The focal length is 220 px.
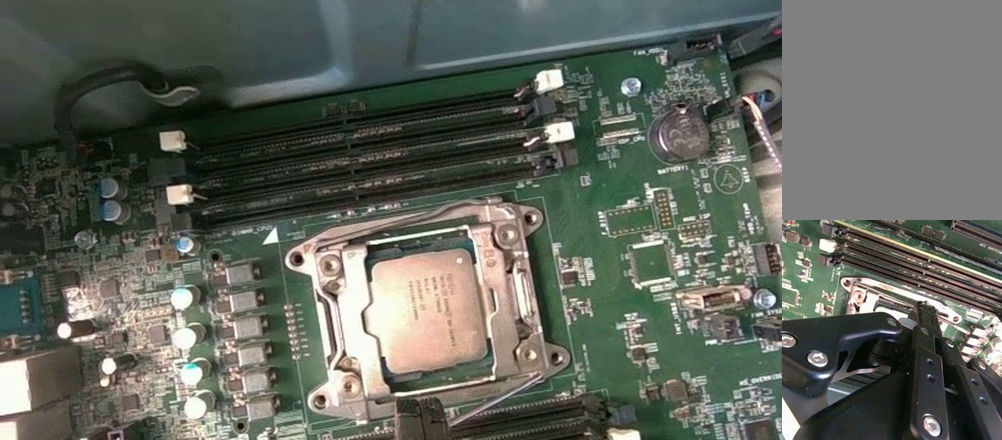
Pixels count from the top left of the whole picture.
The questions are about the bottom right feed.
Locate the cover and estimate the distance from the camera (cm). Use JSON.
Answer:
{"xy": [862, 292], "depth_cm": 17.6}

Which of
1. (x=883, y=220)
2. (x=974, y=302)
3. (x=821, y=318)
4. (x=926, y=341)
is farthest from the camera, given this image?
(x=974, y=302)

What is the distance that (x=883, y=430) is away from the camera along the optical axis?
6.3 cm

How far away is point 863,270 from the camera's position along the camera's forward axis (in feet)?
0.548

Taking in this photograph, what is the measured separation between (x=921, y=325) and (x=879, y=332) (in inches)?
1.35

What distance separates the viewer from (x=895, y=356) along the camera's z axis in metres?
0.113

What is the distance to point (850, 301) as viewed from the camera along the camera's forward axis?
0.183 metres

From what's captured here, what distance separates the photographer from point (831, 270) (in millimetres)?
175

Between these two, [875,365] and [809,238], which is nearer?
[875,365]

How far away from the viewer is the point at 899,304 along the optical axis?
0.182 m

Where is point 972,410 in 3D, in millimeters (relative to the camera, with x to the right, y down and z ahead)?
(28, 28, 76)

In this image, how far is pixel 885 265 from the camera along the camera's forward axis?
167 mm

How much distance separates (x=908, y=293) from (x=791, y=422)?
0.430ft

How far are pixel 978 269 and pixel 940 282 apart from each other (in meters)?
0.037

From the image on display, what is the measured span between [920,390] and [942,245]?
112 mm

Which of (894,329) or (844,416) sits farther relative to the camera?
(894,329)

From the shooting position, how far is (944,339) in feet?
0.435

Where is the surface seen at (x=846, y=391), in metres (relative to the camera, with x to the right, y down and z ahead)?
(-0.048, 0.067, 0.242)
